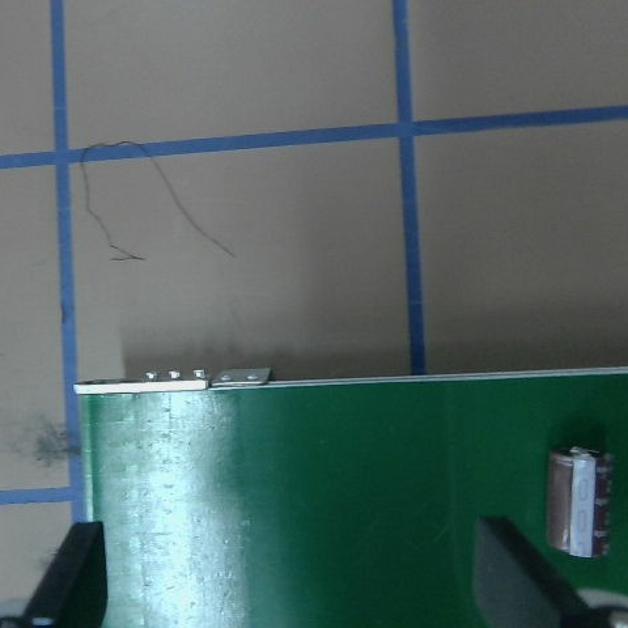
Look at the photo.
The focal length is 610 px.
- the capacitor at (578, 470) left-right relation to gripper: Right.
- the capacitor at (578, 470) ahead of fingertips along the gripper's axis: 6.5 in.
